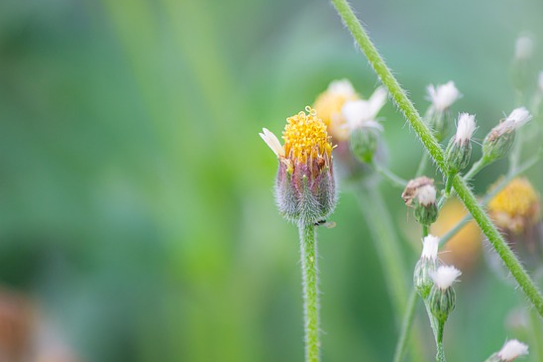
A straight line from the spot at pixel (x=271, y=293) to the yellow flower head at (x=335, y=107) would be 8.1 centimeters long.
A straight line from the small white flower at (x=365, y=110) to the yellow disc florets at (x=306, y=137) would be 1.5 centimeters long.
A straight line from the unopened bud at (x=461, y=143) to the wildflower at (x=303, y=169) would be 2.1 centimeters long.
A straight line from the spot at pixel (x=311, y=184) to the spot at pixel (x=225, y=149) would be 11.4 centimeters long.
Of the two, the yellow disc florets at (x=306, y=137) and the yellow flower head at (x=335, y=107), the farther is the yellow flower head.
